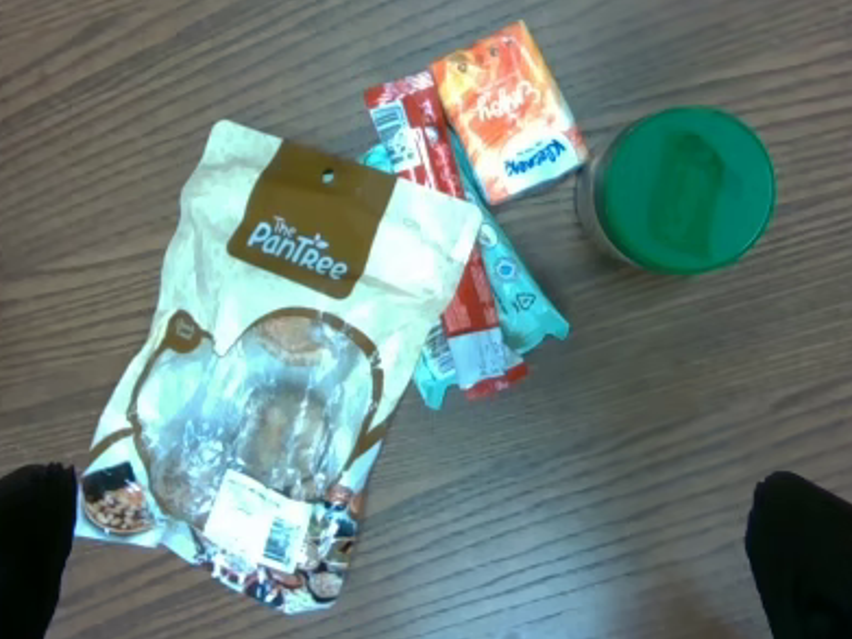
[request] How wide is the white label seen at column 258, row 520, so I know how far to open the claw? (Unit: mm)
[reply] 49 mm.
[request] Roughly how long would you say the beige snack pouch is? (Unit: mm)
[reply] 217 mm.
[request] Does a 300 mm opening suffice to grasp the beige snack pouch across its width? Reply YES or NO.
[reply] YES.
